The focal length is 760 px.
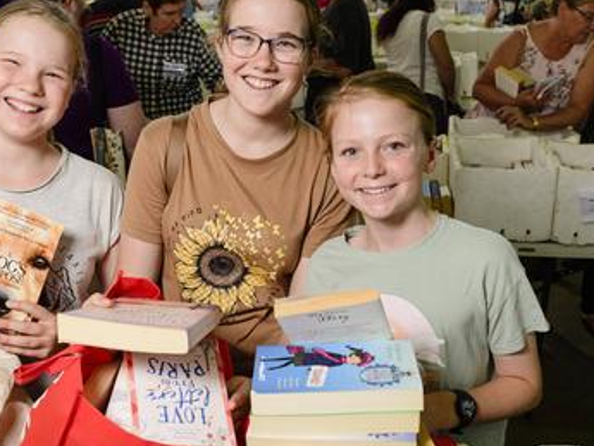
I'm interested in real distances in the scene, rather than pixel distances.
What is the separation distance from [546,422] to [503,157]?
114 cm

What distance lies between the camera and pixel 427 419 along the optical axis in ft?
3.85

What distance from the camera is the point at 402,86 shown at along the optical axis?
54.8 inches

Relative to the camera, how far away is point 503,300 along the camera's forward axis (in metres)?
1.35

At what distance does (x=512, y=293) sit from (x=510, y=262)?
0.06 meters

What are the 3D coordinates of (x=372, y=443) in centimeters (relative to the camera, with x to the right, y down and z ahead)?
(10, 28, 97)

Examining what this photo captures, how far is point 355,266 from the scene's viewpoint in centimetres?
142

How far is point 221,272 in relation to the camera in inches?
61.9

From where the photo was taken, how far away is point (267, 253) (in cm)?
154

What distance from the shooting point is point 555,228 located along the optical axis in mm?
3051

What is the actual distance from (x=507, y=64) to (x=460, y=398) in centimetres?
258

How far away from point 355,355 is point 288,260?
56 centimetres

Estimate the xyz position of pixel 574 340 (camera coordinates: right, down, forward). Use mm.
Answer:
(1417, 599, 3860)

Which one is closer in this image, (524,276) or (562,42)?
(524,276)

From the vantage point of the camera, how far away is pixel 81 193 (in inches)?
61.4

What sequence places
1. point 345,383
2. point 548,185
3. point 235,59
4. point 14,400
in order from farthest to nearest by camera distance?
point 548,185 > point 235,59 > point 14,400 > point 345,383

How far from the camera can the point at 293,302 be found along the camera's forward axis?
1.04 meters

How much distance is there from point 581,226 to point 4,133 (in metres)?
2.31

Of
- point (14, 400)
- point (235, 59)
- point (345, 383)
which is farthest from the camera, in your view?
point (235, 59)

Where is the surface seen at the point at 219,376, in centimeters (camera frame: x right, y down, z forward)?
(-11, 22, 110)

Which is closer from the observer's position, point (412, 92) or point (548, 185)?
point (412, 92)

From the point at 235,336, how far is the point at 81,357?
0.59 metres

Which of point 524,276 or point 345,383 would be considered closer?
point 345,383
